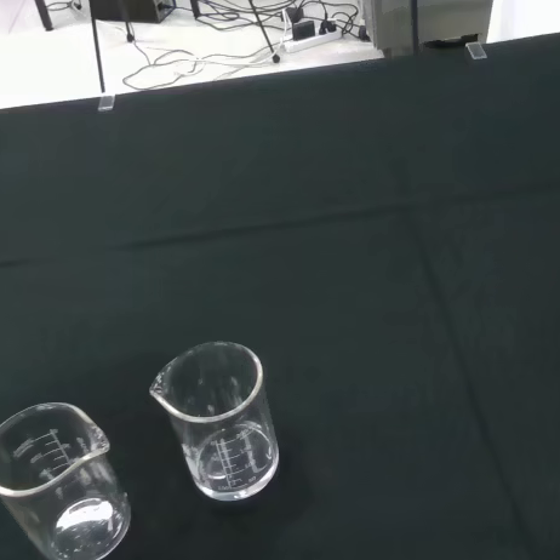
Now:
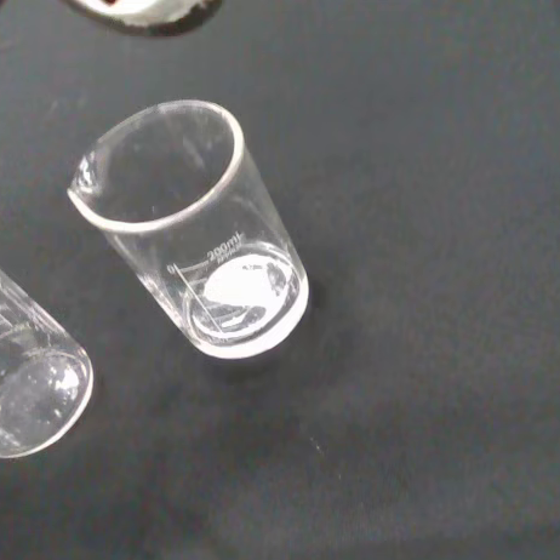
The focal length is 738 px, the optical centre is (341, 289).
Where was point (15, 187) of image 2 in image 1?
[52, 370]
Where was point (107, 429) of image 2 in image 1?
[141, 549]
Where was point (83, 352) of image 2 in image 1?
[125, 496]
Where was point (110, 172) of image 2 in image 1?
[172, 381]
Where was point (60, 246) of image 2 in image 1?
[93, 417]
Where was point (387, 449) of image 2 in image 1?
out of view
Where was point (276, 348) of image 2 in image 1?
[257, 495]
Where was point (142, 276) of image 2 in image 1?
[185, 445]
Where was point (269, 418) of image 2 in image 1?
[254, 541]
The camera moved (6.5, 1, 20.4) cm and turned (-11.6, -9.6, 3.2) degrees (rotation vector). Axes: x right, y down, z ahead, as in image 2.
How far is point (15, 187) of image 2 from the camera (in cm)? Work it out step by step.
Same point in image 1: (52, 370)
Lens distortion: small
Without the rotation = (52, 370) rotated by (11.6, 9.6, -3.2) degrees = (189, 231)
Parallax in x = 189 - 15 = 174 px
Pixels from centre = 189 - 341 = -152 px
Depth = (focal length * move right - pixels from centre * move ahead) / parallax = (738 * 6.5 - (-152) * 20.4) / 174 = (4797 - (-3100.8)) / 174 = 7897.8 / 174 = 45.4 cm
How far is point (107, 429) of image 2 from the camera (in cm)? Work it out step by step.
Same point in image 1: (141, 549)
Lens distortion: small
Without the rotation = (141, 549) rotated by (11.6, 9.6, -3.2) degrees = (285, 392)
Parallax in x = 285 - 107 = 178 px
Pixels from centre = 285 - 341 = -56 px
Depth = (focal length * move right - pixels from centre * move ahead) / parallax = (738 * 6.5 - (-56) * 20.4) / 178 = (4797 - (-1142.4)) / 178 = 5939.4 / 178 = 33.4 cm
